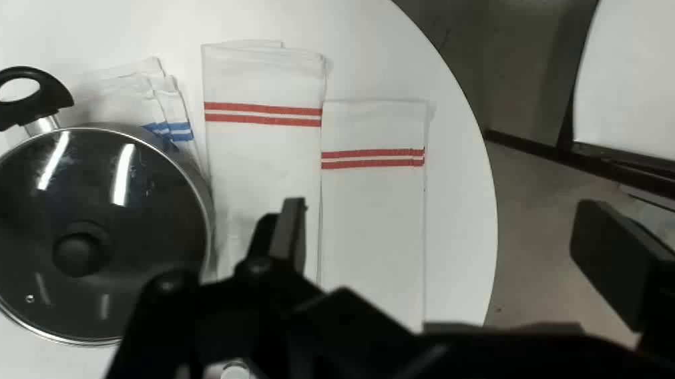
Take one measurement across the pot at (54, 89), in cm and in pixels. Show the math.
Real size ≈ 25.0 cm
Opposite edges: (14, 321), (125, 125)
Apparent size = √((125 − 14)² + (321 − 125)²) = 225 px
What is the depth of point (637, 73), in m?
0.984
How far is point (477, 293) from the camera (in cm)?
72.6
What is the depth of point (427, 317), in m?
0.720
